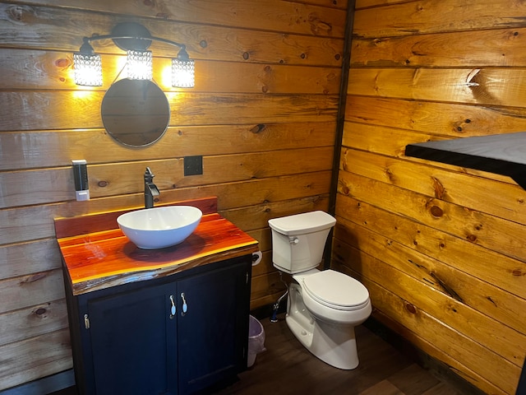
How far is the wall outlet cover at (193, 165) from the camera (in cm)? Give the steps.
Endpoints: (193, 156), (193, 175)
Physical span ≈ 11.0 cm
Span in the image = 175 - 156 = 19 px
Focal length ≈ 400 px
Depth = focal length × physical span / span in the image = 400 × 11.0 / 19 = 231.6 cm
